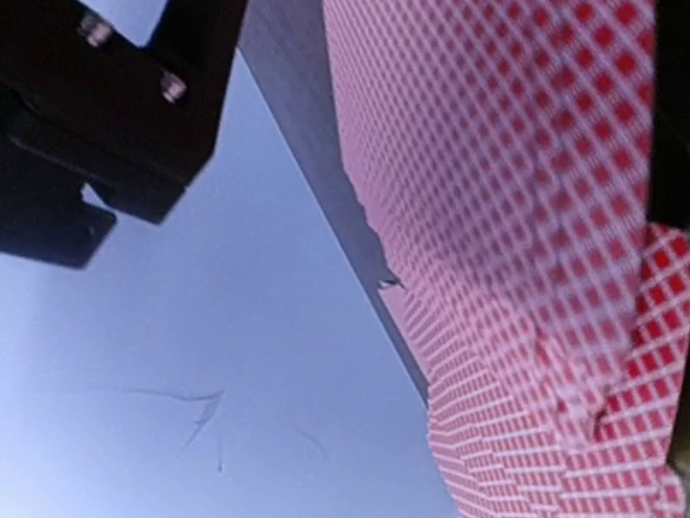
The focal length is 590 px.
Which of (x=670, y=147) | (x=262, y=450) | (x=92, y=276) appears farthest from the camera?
(x=262, y=450)

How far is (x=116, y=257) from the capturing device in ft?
1.406

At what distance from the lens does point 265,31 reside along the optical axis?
26.0 centimetres

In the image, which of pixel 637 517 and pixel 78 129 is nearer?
pixel 637 517

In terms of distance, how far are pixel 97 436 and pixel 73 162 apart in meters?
0.422

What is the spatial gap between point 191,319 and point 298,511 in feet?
0.622

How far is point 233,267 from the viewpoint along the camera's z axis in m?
0.441

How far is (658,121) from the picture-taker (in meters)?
0.058

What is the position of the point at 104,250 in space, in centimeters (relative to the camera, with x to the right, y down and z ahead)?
(-18.6, -0.8, 42.7)

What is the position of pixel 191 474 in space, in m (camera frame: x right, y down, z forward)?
(-0.130, 0.177, 0.454)

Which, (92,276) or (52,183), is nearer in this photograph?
(52,183)

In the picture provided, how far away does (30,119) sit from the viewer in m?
0.073

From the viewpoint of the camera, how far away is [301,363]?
459mm

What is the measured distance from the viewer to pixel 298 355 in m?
0.458

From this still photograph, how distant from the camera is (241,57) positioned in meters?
0.382

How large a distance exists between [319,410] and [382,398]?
0.054m

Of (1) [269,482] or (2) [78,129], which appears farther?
(1) [269,482]

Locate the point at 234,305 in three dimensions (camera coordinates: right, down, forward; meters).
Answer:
(-0.085, 0.035, 0.446)

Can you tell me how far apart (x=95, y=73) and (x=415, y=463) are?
465mm

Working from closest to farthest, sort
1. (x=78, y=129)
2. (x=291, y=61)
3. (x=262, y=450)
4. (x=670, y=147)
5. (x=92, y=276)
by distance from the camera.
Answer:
(x=670, y=147) → (x=78, y=129) → (x=291, y=61) → (x=92, y=276) → (x=262, y=450)

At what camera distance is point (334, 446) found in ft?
1.546

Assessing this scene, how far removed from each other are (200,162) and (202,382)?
371mm

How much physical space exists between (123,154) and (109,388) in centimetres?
40.0
